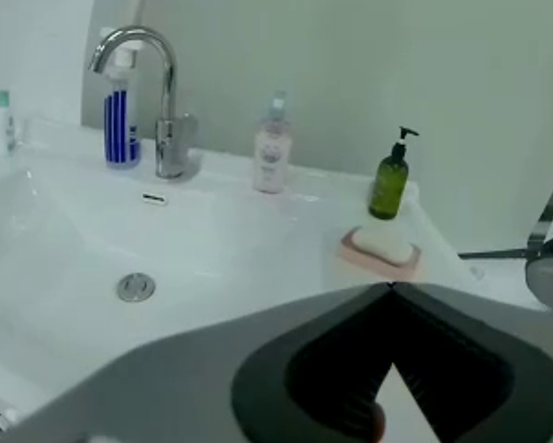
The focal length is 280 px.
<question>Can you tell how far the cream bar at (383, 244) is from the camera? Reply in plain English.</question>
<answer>It's 15.7 inches away.</answer>
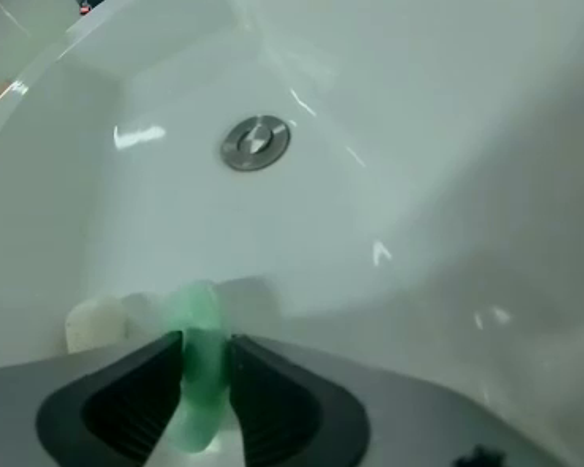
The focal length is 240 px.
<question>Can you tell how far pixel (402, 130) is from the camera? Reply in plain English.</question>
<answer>It's 5.0 inches away.</answer>
